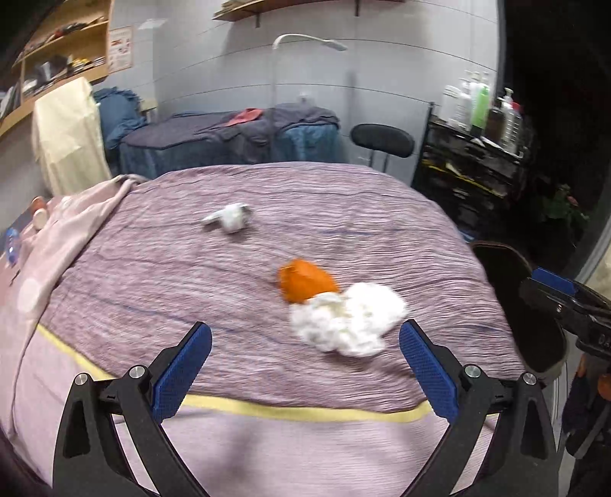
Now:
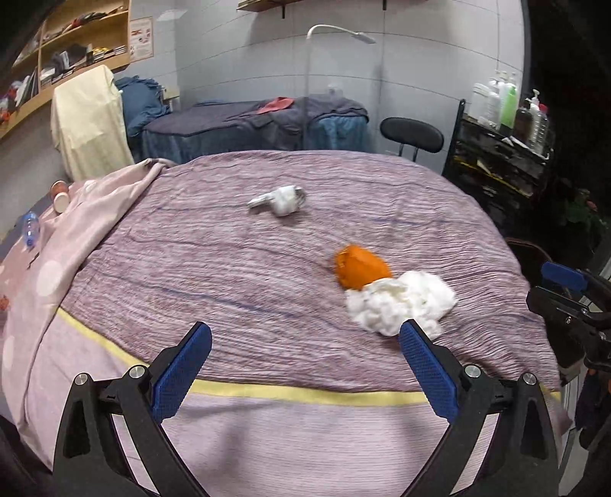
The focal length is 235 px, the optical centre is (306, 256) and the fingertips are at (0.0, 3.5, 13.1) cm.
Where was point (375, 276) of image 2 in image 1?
[317, 290]
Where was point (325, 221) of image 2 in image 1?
[272, 236]
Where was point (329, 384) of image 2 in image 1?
[256, 398]
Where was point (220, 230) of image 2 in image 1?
[176, 248]
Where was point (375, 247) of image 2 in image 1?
[324, 260]
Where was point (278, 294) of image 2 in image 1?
[221, 310]
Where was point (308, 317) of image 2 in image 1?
[248, 332]
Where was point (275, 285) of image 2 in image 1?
[218, 301]
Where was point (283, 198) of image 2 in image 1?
[230, 216]
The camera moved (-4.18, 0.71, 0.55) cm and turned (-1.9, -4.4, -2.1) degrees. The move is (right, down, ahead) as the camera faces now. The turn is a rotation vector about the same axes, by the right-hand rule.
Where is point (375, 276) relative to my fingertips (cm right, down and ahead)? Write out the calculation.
Match in image 1: (317, 290)
Lens distortion: small
With the camera's turn undone = (317, 290) rotated by (1.9, 4.4, 2.1) degrees = (334, 283)
Parallax in x = 334 - 375 = -41 px
Pixels from centre = 334 - 306 = 28 px
Depth = (focal length * move right - pixels from centre * move ahead) / parallax = (235 * (-4.18) - 28 * 0.55) / (-41) = (-982.3 - 15.4) / (-41) = -997.7 / (-41) = 24.3 cm
Right of the camera: about 7.4 cm
Down from the camera: about 2.1 cm
Offset = (right, down, depth) - fingertips = (7.4, 2.1, 24.3) - (0.0, 3.5, 13.1) = (7.4, -1.4, 11.2) cm
Is that point where the fingertips would close? no
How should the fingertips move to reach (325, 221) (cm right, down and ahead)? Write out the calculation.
Match in image 1: (272, 236)
Lens distortion: small
With the camera's turn undone = (272, 236) rotated by (1.9, 4.4, 2.1) degrees = (291, 227)
Parallax in x = 291 - 325 = -34 px
Pixels from centre = 291 - 306 = -15 px
Depth = (focal length * move right - pixels from centre * move ahead) / parallax = (235 * (-4.18) - (-15) * 0.55) / (-34) = (-982.3 - (-8.25)) / (-34) = -974.05 / (-34) = 28.6 cm
Right of the camera = (x - centre x) * depth / focal length = (325 - 306) * 28.6 / 235 = 2.3 cm
Down from the camera = (y - centre y) * depth / focal length = (221 - 256) * 28.6 / 235 = -4.3 cm
Offset = (right, down, depth) - fingertips = (2.3, -4.3, 28.6) - (0.0, 3.5, 13.1) = (2.3, -7.8, 15.5) cm
Is that point where the fingertips would close? no
